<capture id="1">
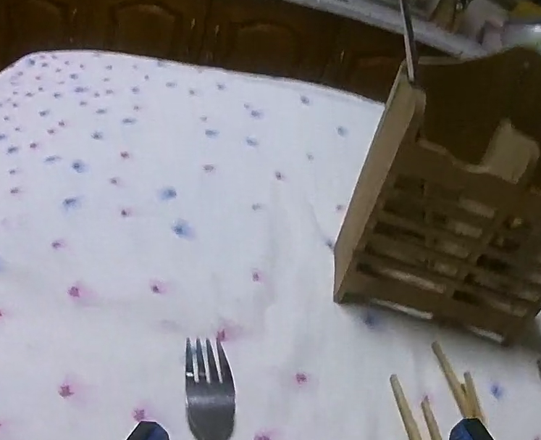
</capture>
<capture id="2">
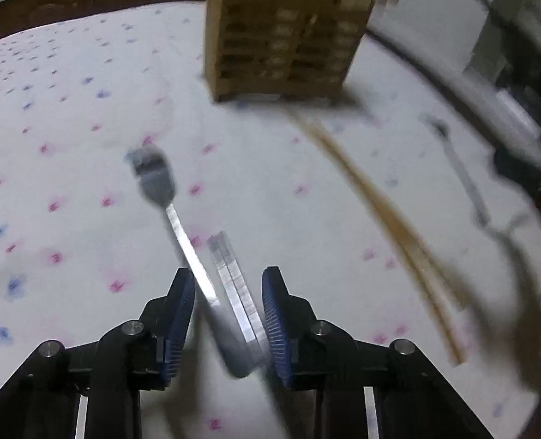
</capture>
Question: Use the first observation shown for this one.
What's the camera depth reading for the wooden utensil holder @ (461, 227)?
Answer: The wooden utensil holder @ (461, 227) lies at roughly 0.237 m from the camera.

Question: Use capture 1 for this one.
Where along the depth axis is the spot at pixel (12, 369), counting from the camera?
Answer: The spot at pixel (12, 369) lies at roughly 0.186 m from the camera.

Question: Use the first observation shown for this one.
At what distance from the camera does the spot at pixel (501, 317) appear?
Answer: The depth of the spot at pixel (501, 317) is 0.273 m.

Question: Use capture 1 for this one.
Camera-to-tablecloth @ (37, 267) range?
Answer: The tablecloth @ (37, 267) is at a depth of 0.241 m.

